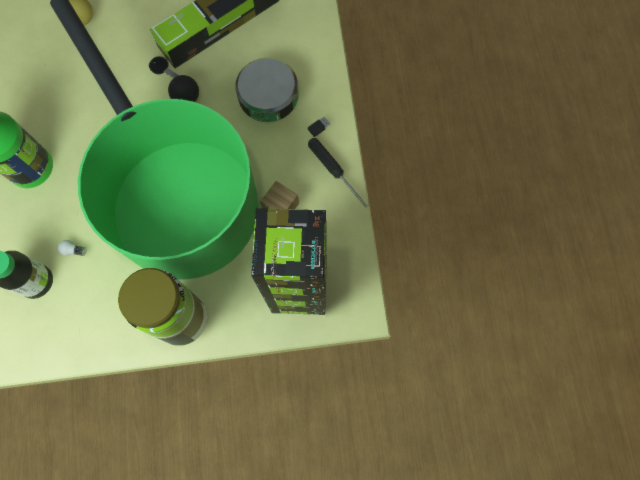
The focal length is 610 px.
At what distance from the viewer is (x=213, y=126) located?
0.77 m

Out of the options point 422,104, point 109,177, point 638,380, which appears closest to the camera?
point 109,177

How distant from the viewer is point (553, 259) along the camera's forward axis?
1494 millimetres

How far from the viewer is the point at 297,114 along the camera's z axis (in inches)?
33.77

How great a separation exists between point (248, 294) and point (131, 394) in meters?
0.78

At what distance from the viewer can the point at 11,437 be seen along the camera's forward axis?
139.7 centimetres

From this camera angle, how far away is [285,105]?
2.712ft

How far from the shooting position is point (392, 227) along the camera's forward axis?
152.3 cm

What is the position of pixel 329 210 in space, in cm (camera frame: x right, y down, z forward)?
(1.3, -3.9, 81.8)

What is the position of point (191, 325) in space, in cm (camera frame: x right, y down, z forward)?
(-14.8, 9.9, 70.8)

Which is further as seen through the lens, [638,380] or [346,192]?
[638,380]

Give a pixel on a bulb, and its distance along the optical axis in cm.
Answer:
[71,248], 79.0 cm

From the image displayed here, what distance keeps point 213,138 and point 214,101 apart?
81 millimetres

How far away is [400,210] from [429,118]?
0.27 meters

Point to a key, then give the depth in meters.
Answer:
[161, 66], 0.879 meters

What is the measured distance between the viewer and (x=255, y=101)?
825mm

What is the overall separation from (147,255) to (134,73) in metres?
0.27

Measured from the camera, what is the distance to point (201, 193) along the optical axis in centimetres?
82.3
